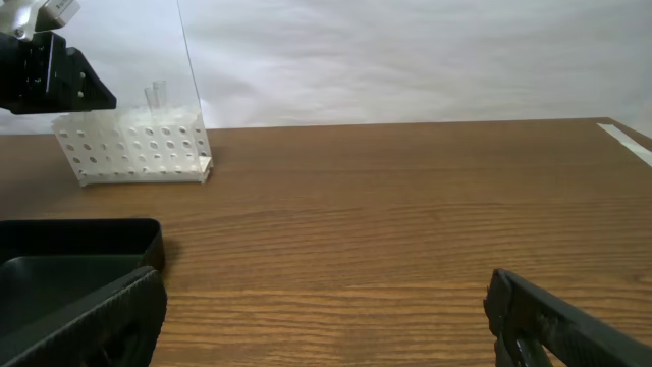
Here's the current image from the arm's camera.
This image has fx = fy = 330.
The lateral offset of the rack located at x=131, y=151 from the gripper fingertips is 278 mm left.
The rack located at x=131, y=151 lies ahead of the gripper tips, along the gripper axis, by 307 mm.
